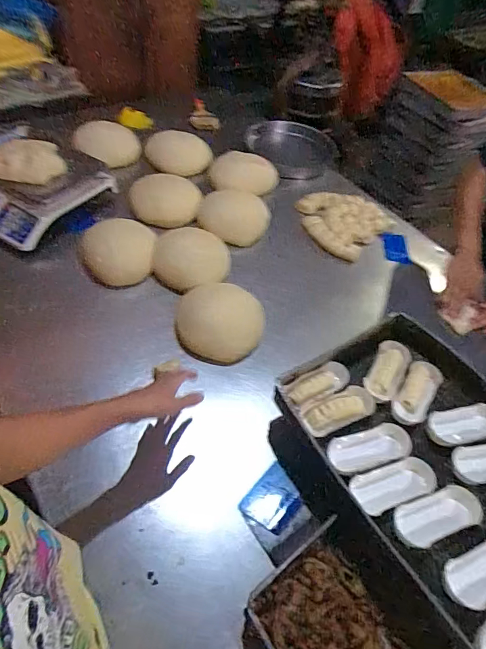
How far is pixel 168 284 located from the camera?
1031 millimetres

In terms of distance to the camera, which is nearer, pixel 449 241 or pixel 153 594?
pixel 153 594

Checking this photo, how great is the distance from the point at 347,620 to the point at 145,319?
70.5 cm

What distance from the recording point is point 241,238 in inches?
48.67

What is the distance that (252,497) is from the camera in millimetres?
749

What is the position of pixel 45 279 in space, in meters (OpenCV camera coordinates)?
(-0.482, -0.110, 1.033)

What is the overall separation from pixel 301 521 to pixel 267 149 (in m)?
1.242

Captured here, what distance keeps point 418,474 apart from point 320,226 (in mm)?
747

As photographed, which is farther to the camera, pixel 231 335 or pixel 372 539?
pixel 231 335

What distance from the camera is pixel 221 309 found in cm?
99.5

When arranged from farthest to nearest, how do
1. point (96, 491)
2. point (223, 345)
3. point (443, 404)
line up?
point (223, 345) > point (443, 404) > point (96, 491)

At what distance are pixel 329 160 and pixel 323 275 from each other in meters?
0.507

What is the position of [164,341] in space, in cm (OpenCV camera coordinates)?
(-17.9, 4.0, 96.8)

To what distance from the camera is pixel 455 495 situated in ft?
2.298

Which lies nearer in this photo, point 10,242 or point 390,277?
point 10,242

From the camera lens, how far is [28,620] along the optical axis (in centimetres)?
28.7

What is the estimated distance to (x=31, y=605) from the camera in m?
0.297

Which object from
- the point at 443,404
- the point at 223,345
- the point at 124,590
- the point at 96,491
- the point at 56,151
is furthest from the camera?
the point at 56,151

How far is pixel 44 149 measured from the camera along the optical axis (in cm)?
111.6

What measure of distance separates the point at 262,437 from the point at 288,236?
633 millimetres

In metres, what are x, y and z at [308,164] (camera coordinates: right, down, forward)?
(0.232, -0.561, 1.487)

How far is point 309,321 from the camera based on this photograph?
1008 mm

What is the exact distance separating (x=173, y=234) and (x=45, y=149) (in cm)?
41.6
